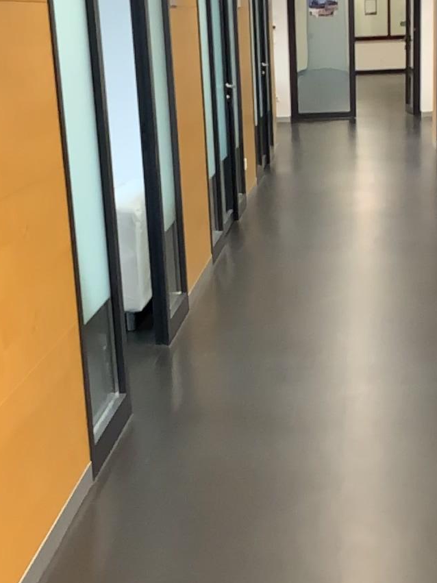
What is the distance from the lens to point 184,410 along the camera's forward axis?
4.38 meters

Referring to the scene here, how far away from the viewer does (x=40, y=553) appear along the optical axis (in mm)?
3155

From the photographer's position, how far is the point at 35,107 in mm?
3108

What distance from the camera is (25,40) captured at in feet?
9.87

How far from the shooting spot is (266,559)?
3.13 m

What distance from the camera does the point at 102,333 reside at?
14.2 feet

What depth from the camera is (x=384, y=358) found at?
15.8ft

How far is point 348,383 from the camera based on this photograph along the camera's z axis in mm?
4537
